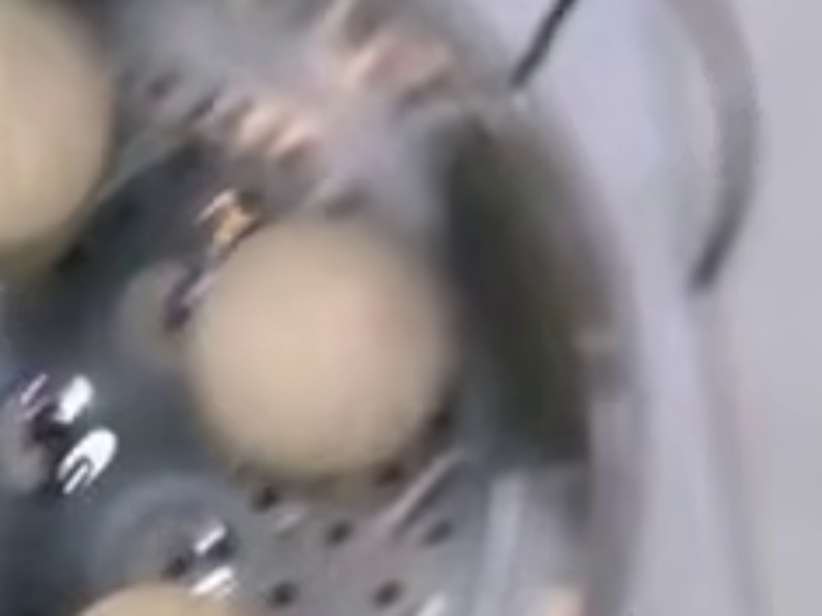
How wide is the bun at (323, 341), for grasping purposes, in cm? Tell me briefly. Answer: Edge to edge, the bun at (323, 341) spans 7.1cm.
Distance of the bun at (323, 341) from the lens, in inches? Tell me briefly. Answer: The bun at (323, 341) is at a depth of 11.8in.
